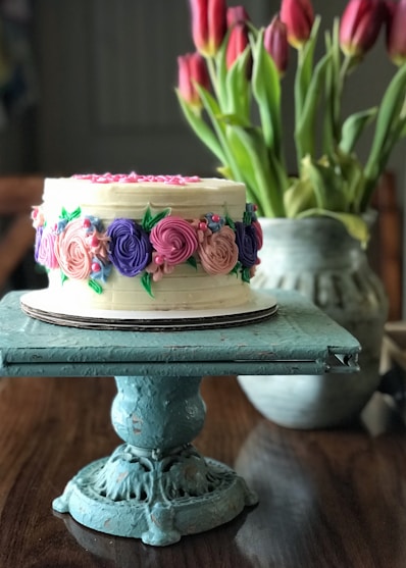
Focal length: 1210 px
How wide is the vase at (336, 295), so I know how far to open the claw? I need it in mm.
I'd say 168 millimetres.

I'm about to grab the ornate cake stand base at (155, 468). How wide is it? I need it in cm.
Somewhere near 17.5 centimetres.

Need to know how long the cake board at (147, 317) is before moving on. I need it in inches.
About 9.8 inches.

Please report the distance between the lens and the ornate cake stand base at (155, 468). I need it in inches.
It's roughly 49.6 inches from the lens.

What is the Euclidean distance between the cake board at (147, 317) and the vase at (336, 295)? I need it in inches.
It's about 15.2 inches.

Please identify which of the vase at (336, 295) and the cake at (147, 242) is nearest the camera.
The cake is closer.

